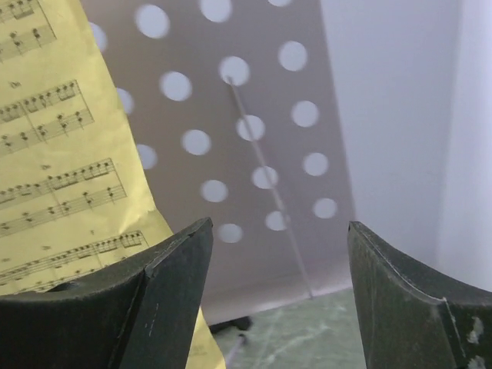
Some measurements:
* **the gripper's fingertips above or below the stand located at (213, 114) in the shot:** below
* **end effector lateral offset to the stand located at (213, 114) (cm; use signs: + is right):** -5.0
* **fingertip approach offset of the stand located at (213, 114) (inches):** 4.3
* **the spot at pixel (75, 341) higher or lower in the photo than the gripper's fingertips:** lower
